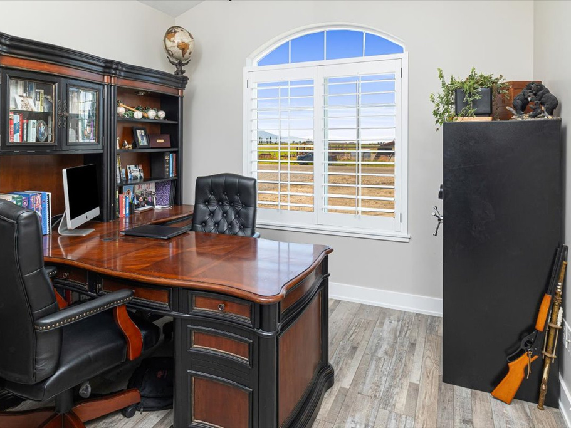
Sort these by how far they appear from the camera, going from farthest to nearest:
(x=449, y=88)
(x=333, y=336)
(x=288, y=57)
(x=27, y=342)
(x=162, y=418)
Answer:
(x=288, y=57) > (x=333, y=336) > (x=449, y=88) > (x=162, y=418) > (x=27, y=342)

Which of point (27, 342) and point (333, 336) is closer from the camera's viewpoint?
point (27, 342)

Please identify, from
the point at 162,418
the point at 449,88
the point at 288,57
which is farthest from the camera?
the point at 288,57

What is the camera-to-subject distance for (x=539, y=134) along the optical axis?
7.69 ft

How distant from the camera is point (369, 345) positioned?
3.14m

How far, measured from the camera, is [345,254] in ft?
13.5

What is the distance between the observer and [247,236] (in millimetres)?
3356

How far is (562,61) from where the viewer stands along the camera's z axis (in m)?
2.49

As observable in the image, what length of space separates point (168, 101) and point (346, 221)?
86.2 inches

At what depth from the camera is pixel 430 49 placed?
3.61m

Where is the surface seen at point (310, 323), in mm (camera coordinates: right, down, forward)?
(134, 585, 2275)

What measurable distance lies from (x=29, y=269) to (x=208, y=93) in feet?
10.9

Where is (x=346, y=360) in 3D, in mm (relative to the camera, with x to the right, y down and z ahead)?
(416, 1001, 2914)

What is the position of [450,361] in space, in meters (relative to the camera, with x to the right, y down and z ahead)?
(1.01, 0.90, 2.61)

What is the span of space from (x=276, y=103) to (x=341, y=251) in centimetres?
159

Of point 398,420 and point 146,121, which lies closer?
point 398,420

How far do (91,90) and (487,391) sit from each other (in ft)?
11.3

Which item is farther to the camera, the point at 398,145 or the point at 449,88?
the point at 398,145

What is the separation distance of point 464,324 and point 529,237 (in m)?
0.63

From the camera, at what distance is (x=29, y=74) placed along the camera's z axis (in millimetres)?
2734

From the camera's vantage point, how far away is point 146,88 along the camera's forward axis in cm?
380

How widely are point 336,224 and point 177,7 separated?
110 inches

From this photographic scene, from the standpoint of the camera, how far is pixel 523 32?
3312 millimetres
